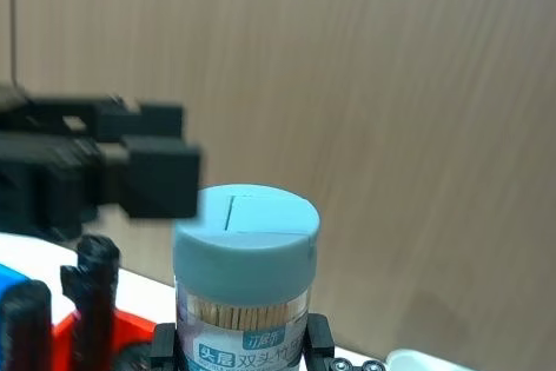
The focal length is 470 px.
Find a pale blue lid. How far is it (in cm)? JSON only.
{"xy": [246, 252], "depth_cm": 12.0}
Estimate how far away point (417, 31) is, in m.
0.45
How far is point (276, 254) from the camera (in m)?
0.12
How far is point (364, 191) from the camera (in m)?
0.52
